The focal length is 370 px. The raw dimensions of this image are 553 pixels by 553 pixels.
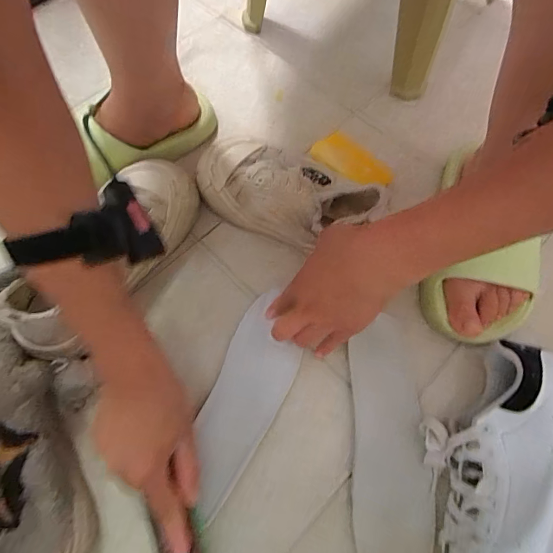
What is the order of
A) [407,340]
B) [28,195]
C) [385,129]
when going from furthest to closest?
[385,129], [407,340], [28,195]

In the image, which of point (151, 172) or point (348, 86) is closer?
point (151, 172)

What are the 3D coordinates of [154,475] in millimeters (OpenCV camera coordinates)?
(-98, 160, 299)

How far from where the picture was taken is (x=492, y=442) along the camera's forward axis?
0.312 metres

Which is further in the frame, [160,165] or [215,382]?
[160,165]

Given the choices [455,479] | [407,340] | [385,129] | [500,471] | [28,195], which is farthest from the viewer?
[385,129]

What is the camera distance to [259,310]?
0.415 m

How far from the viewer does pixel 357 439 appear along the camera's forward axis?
1.183ft

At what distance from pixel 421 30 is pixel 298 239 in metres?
0.309

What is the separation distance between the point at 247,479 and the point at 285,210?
0.268 m

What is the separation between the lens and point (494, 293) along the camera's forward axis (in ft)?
1.245

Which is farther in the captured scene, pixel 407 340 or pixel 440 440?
pixel 407 340

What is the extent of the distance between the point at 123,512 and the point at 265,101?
21.05 inches

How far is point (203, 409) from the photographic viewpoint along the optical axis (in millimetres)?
373

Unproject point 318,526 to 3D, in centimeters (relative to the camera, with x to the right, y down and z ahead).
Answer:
(3.8, 22.8, 33.9)

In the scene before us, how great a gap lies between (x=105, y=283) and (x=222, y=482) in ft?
0.708

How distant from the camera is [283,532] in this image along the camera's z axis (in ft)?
1.107

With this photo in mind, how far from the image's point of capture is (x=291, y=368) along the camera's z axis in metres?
0.393

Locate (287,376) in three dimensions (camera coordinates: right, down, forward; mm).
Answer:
(12, 105, 390)

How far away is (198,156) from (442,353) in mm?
395

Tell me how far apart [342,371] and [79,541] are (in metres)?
0.279

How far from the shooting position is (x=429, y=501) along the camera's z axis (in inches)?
13.42

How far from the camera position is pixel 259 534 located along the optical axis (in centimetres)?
33.7
